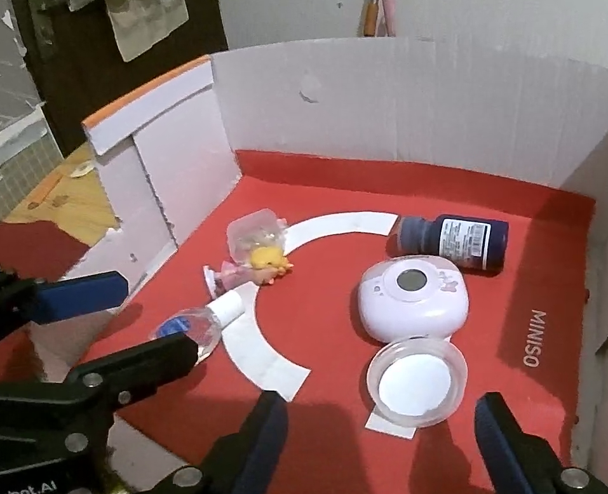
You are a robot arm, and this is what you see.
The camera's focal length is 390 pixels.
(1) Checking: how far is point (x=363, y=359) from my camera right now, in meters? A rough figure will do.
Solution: It's roughly 0.17 m from the lens.
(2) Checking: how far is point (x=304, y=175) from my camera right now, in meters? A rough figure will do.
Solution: It's roughly 0.28 m from the lens.
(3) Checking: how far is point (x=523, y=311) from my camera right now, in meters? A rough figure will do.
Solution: It's roughly 0.17 m from the lens.
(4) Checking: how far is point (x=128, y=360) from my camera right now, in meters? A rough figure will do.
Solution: It's roughly 0.12 m from the lens.
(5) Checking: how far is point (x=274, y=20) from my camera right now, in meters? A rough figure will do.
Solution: It's roughly 1.31 m from the lens.
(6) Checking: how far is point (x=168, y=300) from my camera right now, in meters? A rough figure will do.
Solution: It's roughly 0.23 m from the lens.
